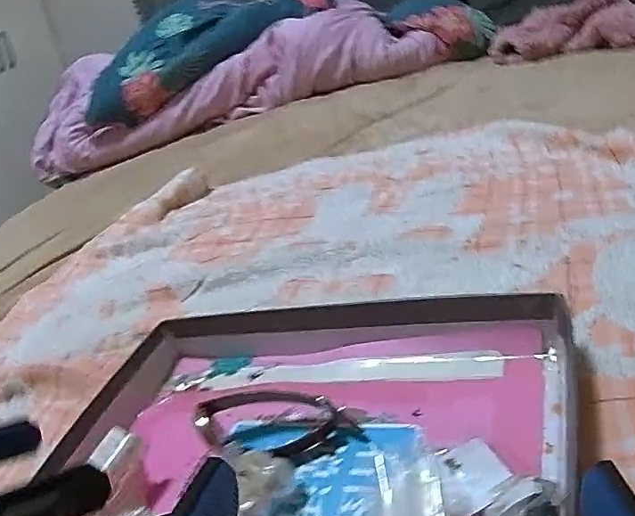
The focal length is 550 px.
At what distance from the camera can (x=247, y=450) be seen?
28.6 cm

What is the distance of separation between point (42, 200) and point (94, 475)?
5.285 ft

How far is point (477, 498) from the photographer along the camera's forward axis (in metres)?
0.221

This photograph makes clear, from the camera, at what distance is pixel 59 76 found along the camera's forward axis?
106.69 inches

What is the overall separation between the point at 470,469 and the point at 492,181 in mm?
412

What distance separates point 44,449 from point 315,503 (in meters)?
0.255

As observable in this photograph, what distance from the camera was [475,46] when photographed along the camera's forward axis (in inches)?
54.59

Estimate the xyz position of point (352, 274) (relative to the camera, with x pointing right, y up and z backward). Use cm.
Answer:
(3.0, -1.5, -47.6)

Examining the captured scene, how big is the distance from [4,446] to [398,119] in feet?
2.868

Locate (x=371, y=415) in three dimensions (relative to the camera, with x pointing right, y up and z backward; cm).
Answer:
(3.1, -9.1, -30.7)

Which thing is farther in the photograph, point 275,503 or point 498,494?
point 275,503

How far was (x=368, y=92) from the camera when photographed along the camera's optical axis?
4.391 feet

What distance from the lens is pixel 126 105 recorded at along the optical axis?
152.0 cm

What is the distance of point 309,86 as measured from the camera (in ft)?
4.851

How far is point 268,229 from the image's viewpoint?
2.100 feet

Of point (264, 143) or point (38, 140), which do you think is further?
point (38, 140)

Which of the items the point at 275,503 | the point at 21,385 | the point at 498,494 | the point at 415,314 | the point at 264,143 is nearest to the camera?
the point at 498,494

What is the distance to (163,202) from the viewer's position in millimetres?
842

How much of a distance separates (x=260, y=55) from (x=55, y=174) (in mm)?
793

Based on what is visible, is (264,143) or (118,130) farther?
(118,130)

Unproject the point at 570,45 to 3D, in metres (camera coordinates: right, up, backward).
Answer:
(0.611, 0.561, -1.207)

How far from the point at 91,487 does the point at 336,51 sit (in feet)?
4.670

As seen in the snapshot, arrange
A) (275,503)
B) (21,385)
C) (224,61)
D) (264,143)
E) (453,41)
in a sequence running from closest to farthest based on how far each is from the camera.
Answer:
(275,503)
(21,385)
(264,143)
(453,41)
(224,61)
